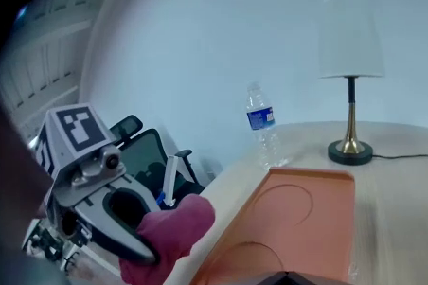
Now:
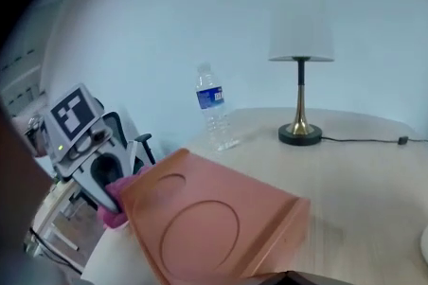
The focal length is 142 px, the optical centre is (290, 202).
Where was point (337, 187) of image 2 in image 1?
[396, 210]
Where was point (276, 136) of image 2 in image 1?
[325, 154]
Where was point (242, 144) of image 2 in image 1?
[292, 163]
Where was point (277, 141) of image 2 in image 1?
[327, 160]
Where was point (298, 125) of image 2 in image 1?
[349, 144]
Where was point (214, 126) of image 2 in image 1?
[266, 146]
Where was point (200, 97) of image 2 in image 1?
[251, 119]
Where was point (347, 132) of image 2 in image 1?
[393, 146]
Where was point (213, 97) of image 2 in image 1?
[265, 117]
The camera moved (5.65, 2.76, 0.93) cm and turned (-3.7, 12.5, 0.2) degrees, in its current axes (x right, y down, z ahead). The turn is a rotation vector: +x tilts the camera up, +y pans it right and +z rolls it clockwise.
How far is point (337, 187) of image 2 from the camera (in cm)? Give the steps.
Same point in image 1: (396, 210)
Lens distortion: too large to triangulate
Depth ~ 26.1 cm
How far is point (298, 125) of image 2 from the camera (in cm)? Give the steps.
Same point in image 1: (349, 144)
Lens distortion: too large to triangulate
Depth ~ 37.0 cm
